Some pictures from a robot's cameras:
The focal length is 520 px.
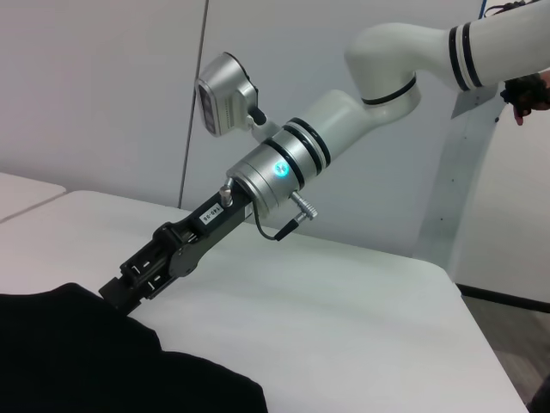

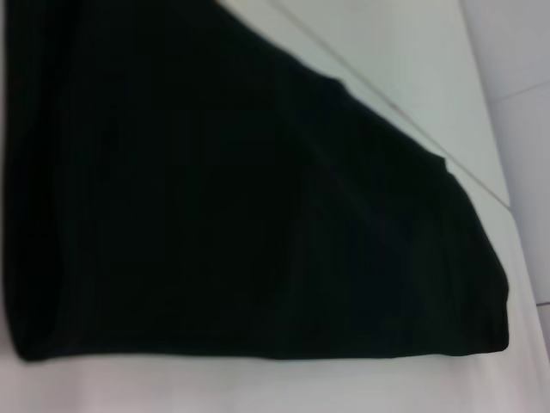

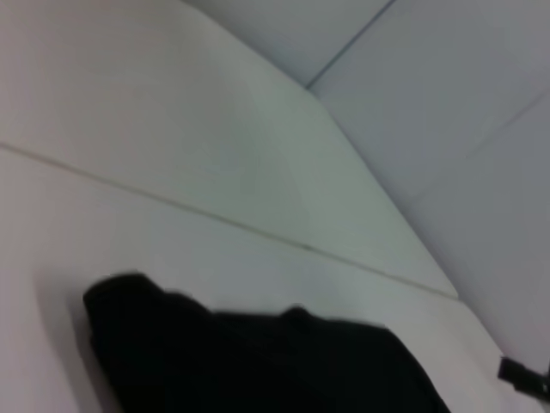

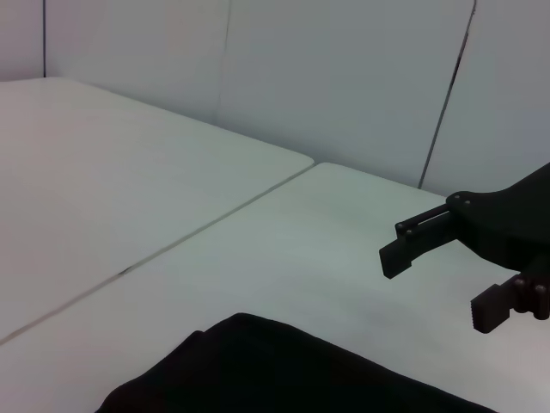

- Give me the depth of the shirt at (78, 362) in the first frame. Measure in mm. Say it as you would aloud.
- three hundred eighty-one millimetres
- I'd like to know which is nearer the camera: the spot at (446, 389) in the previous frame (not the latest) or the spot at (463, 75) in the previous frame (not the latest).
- the spot at (446, 389) in the previous frame (not the latest)
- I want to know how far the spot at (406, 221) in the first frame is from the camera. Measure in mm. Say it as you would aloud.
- seven hundred eighty-eight millimetres
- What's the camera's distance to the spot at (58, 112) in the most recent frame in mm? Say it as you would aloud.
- eight hundred nineteen millimetres
